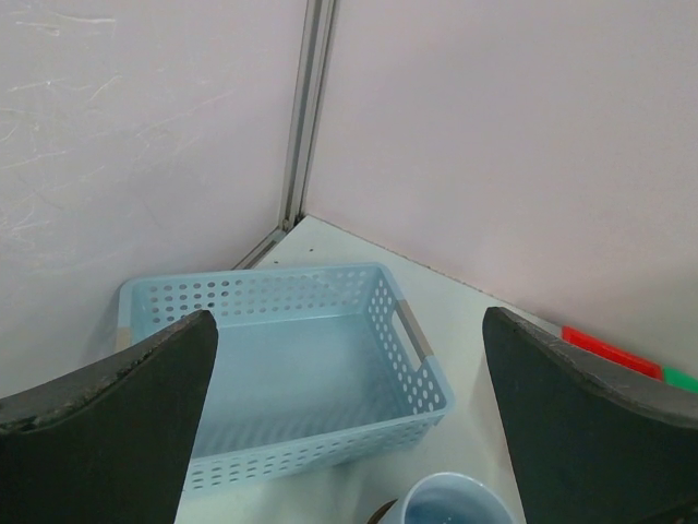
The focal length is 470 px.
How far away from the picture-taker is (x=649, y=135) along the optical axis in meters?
0.52

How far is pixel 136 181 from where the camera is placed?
0.44m

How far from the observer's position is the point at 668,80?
0.49 metres

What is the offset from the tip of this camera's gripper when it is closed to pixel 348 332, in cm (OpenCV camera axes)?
(0.0, 7.0, 44.7)

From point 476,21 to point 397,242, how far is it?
32.7cm

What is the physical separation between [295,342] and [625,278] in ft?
1.46

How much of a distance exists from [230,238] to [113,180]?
252mm

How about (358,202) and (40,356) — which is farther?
(358,202)

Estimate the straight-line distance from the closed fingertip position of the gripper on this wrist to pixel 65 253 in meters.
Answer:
0.34

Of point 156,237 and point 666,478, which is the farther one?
point 156,237

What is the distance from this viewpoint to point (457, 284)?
0.72m

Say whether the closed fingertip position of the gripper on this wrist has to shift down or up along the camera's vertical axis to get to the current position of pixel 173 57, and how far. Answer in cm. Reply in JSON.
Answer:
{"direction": "up", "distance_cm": 20.2}

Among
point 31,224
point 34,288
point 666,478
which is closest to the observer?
point 666,478

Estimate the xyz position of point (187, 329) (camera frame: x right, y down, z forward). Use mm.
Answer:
(-44, 18, 126)

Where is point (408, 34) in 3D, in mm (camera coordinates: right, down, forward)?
(74, -282, 579)

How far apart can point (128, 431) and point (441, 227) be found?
2.081 ft

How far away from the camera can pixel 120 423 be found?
90mm

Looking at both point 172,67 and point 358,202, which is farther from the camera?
point 358,202

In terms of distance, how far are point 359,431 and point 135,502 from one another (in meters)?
0.33

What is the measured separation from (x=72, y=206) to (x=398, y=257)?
46.9 cm

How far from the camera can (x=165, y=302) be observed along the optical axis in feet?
1.68

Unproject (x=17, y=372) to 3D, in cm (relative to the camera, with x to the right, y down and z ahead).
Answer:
(-28.1, 9.4, 39.8)

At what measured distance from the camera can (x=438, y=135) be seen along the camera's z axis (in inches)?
24.70

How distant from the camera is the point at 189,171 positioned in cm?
50.9

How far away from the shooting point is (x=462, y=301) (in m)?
0.69

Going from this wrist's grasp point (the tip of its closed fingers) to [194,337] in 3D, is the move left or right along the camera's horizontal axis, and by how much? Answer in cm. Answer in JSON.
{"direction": "left", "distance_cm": 4.3}

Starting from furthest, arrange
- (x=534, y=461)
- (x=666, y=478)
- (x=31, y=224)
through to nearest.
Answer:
1. (x=31, y=224)
2. (x=534, y=461)
3. (x=666, y=478)
